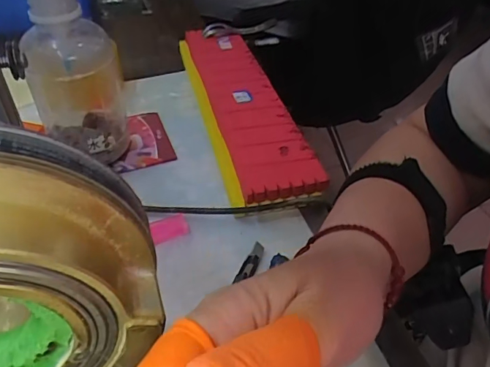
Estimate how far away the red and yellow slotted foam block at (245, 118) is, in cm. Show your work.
Endpoints: (227, 35), (282, 200)
Actual span ≈ 19.3 cm
Apparent span = √((282 - 227)² + (200 - 35)²) = 174 px
Focal length ≈ 440 px
Distance from the camera = focal length · actual span / apparent span = 440 · 19.3 / 174 = 48.8 cm
